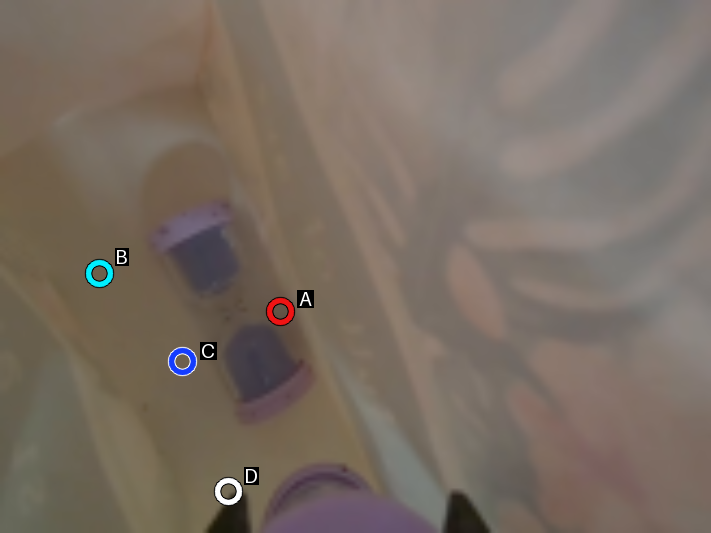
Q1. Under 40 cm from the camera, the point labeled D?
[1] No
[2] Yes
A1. [2] Yes

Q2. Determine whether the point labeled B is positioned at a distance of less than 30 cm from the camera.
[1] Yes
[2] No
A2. [1] Yes

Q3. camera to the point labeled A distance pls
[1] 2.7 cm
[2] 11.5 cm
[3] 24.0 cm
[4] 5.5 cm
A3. [3] 24.0 cm

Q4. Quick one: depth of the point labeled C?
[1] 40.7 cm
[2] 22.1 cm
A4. [2] 22.1 cm

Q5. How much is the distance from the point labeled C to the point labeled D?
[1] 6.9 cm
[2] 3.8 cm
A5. [1] 6.9 cm

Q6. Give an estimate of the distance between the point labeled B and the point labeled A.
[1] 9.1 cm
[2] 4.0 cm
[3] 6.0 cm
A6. [1] 9.1 cm

